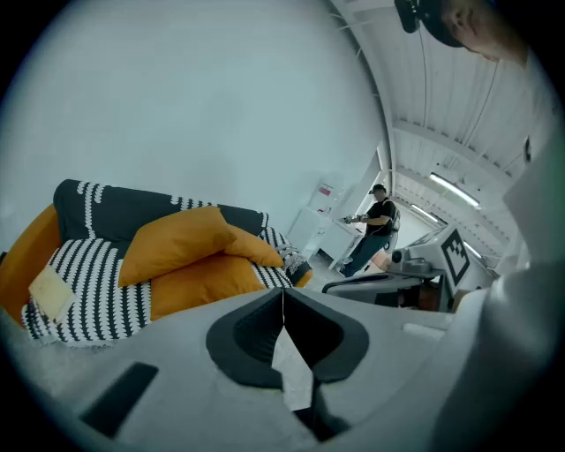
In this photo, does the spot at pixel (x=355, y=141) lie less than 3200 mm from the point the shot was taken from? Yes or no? yes
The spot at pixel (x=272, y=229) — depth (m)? 1.219 m
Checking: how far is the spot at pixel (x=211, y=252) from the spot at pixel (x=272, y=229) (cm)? 74.2 cm
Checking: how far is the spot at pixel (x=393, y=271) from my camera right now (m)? 0.145 m
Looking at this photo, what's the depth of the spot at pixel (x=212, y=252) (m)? 0.510 m
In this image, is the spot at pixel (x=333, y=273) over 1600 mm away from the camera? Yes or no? yes
